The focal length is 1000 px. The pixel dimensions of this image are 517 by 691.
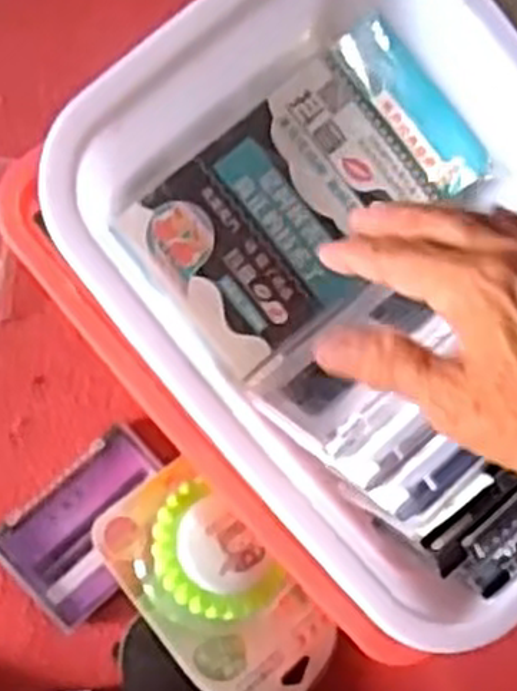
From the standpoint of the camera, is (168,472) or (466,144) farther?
(168,472)

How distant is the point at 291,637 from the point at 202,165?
0.263 m

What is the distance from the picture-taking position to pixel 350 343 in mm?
350

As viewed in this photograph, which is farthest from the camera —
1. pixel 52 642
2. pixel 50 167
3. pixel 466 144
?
pixel 52 642

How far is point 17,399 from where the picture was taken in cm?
56.9

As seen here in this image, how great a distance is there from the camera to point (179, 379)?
1.444ft

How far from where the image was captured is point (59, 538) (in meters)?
0.554

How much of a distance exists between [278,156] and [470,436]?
209 mm

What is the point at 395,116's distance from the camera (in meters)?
0.505

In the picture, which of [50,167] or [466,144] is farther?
[466,144]

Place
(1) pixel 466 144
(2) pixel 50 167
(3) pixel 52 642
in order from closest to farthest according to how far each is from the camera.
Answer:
(2) pixel 50 167 → (1) pixel 466 144 → (3) pixel 52 642

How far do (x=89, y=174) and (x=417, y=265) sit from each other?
0.195 m

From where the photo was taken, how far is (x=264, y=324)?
0.486 m

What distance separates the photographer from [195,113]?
49.2cm

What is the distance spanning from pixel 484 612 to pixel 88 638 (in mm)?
236

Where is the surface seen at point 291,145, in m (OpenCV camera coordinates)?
(0.016, -0.095, 0.494)

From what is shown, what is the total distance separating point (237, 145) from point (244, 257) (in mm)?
53

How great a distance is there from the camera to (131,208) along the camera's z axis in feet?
1.573

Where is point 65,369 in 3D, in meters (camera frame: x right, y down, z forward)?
(-0.110, 0.014, 0.576)

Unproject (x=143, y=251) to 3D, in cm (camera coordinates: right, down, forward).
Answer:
(-5.4, -4.3, 47.9)

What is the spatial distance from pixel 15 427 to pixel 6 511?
4.7 centimetres

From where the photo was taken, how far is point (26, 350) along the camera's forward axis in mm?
572
